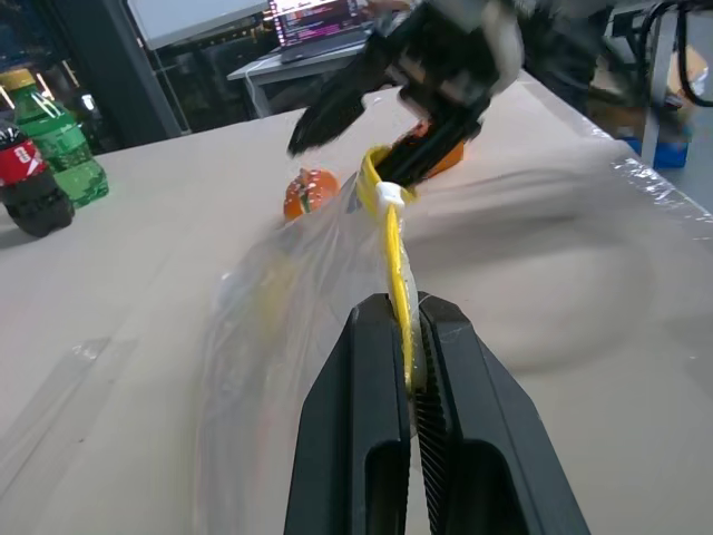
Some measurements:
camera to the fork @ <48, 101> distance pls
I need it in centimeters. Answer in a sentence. This image doesn't seem to have a fork in it.
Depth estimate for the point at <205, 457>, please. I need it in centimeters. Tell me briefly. 19.1 cm, roughly.
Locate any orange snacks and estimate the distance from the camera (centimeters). <310, 193>, 32.2 cm
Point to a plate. There isn't a plate in this view.
